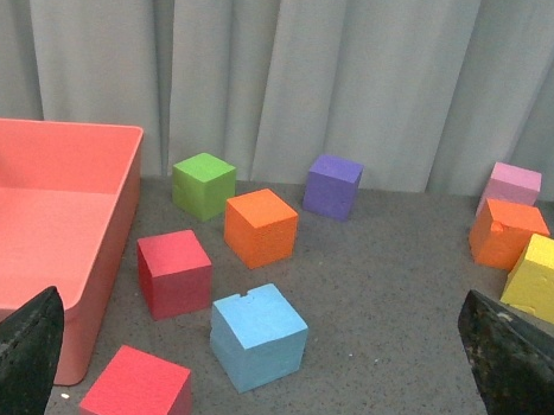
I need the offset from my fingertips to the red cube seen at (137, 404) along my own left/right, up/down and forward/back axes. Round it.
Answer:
left by 6 cm, then down by 21 cm, then forward by 14 cm
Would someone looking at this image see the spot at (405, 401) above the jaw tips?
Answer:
no
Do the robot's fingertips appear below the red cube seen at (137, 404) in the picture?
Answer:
no
